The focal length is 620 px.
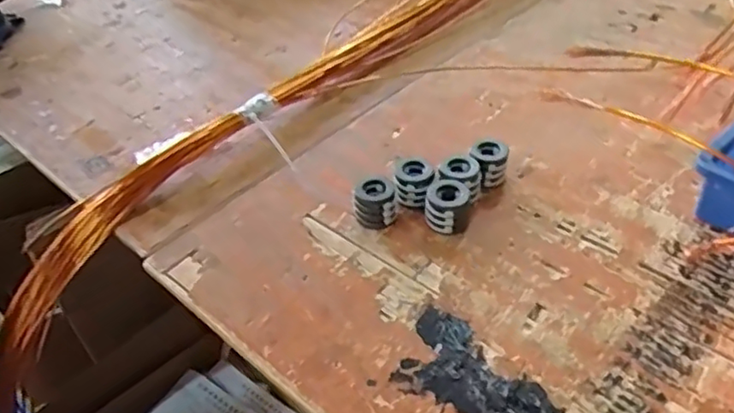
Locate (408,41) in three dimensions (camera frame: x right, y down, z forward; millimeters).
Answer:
(70, -280, 1047)

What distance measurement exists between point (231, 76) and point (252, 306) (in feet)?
1.65

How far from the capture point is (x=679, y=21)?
108.3 centimetres

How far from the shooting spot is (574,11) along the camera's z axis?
110.6cm

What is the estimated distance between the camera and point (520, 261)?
66.1 centimetres

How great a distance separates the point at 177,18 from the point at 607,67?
785 mm

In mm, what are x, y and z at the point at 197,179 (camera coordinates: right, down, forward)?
(-217, -35, 791)

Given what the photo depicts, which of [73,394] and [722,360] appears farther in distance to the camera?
[73,394]

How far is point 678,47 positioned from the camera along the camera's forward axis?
1015 millimetres

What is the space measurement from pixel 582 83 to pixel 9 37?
1054 mm

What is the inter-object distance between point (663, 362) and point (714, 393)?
46 millimetres

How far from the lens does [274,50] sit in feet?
3.45

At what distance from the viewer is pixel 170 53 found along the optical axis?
3.567 feet

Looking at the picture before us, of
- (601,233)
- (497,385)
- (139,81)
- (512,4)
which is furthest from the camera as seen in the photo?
(512,4)

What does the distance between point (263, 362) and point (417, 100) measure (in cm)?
49.0

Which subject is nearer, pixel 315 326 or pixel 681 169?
pixel 315 326

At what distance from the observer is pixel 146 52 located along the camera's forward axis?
3.594 feet

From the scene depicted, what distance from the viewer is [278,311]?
2.062 ft

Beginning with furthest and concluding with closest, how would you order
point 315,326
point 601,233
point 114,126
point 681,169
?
point 114,126, point 681,169, point 601,233, point 315,326

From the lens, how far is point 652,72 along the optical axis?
94.9 cm

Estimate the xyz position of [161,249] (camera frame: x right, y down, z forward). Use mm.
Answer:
(-234, 49, 703)

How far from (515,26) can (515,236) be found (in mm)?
551

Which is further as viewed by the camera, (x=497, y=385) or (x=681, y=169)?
(x=681, y=169)
